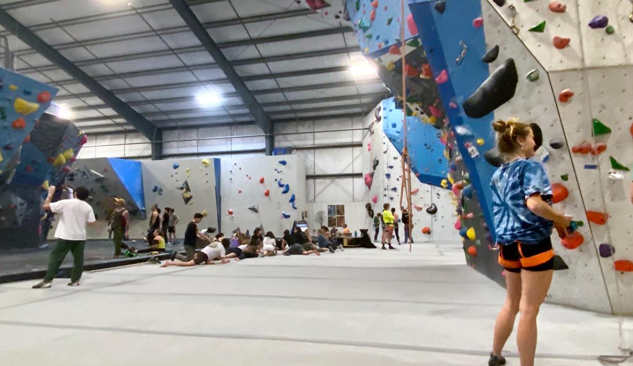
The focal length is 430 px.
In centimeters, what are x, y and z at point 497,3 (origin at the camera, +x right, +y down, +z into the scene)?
(136, -135, 325)

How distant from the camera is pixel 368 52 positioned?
488 centimetres

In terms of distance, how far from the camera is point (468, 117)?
12.1ft

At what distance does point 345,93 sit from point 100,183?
33.8ft

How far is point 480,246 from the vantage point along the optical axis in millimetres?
5351

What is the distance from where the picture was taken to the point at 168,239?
574 inches

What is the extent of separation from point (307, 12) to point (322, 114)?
280 inches

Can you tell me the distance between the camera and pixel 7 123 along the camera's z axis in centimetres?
673

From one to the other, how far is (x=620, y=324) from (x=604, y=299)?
0.31 m

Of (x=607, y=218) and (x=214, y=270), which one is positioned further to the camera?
(x=214, y=270)

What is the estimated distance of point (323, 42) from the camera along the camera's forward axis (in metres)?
14.7

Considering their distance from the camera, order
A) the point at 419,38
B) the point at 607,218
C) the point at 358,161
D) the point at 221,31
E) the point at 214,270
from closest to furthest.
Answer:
the point at 607,218, the point at 419,38, the point at 214,270, the point at 221,31, the point at 358,161

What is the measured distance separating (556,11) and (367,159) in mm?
14980

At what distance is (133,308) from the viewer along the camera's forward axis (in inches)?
129

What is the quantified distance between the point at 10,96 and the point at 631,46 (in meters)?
7.98

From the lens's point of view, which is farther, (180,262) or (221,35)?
(221,35)

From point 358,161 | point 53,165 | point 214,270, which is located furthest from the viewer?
point 358,161

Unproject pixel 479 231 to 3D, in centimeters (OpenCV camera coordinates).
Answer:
(192, 58, 514)

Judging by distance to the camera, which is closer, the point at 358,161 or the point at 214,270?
the point at 214,270

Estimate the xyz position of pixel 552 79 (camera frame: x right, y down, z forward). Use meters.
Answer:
(1.66, -0.73, 3.08)

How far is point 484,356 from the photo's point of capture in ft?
7.11

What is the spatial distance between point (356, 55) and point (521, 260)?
14.2m

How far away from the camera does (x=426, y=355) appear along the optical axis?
2.16 m
